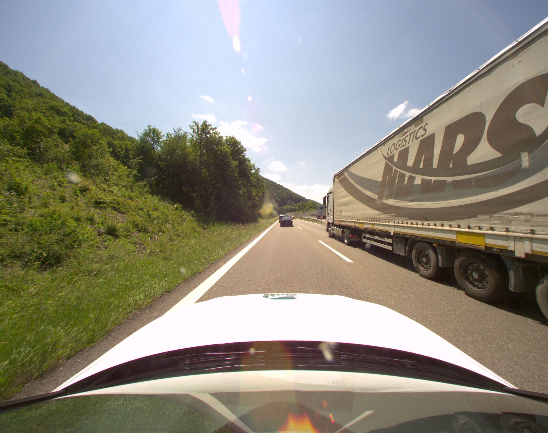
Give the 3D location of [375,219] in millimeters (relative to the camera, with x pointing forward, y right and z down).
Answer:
(7312, 3639, 117)

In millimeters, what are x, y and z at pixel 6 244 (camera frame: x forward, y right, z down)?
(5468, -6921, 719)

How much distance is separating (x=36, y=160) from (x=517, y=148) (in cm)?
2572

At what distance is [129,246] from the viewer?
8.17m

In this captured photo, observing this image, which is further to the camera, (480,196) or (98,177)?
(98,177)

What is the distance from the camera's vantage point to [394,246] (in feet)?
20.8

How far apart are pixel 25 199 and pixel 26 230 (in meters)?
3.33

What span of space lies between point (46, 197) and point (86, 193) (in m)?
4.77

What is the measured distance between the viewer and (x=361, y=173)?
8.46m

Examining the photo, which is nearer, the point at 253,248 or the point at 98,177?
the point at 253,248

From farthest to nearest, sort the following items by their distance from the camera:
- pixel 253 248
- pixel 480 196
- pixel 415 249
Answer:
pixel 253 248 > pixel 415 249 > pixel 480 196

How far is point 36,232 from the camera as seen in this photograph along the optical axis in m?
6.54

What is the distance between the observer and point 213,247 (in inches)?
313

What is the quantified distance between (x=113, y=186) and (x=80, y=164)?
10.1ft

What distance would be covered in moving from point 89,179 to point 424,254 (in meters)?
22.3

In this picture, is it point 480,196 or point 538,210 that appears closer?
point 538,210

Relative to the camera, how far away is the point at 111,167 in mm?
23005

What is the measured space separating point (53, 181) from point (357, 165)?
1691cm

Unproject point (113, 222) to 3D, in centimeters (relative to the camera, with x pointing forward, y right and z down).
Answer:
(951, -728, 26)

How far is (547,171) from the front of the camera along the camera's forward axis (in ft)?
8.43

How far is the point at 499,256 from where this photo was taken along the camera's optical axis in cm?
326

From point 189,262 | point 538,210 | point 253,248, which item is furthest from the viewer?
point 253,248

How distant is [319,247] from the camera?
10.00 metres
